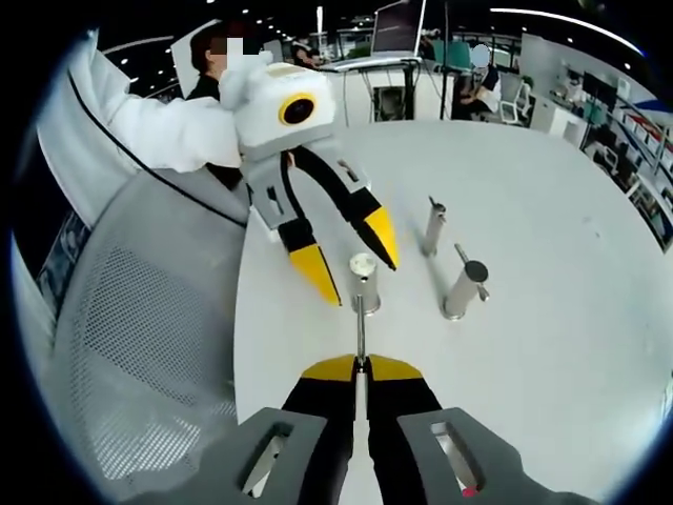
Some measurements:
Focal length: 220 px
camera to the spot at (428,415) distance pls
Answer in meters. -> About 0.056 meters.
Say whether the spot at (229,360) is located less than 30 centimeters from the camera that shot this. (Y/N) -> Y
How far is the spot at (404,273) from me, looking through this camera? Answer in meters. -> I'd say 0.220 meters.
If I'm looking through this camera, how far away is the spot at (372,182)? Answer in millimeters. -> Looks like 322 millimeters.
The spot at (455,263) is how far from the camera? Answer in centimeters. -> Around 22.0 centimeters.
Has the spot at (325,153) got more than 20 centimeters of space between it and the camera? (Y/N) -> N
